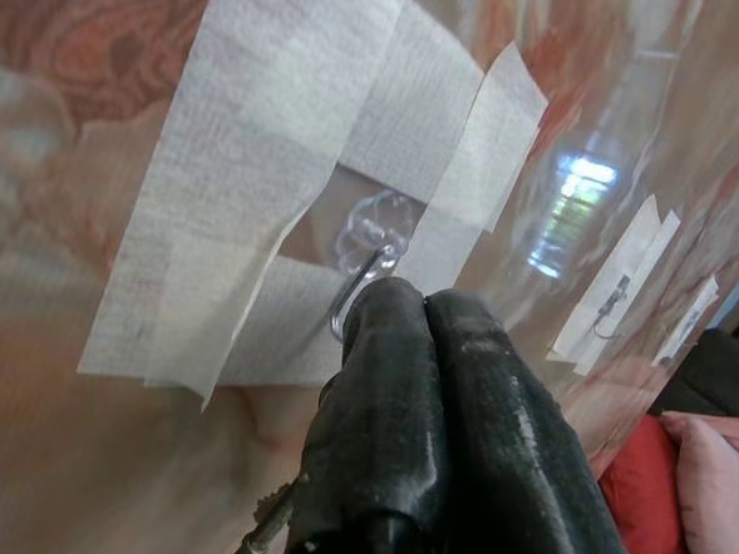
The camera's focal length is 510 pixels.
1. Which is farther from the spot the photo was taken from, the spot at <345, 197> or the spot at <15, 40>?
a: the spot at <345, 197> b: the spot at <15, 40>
a: the spot at <345, 197>
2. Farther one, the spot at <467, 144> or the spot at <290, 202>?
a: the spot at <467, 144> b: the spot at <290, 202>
a: the spot at <467, 144>
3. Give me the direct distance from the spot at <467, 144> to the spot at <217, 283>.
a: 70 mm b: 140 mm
a: 70 mm
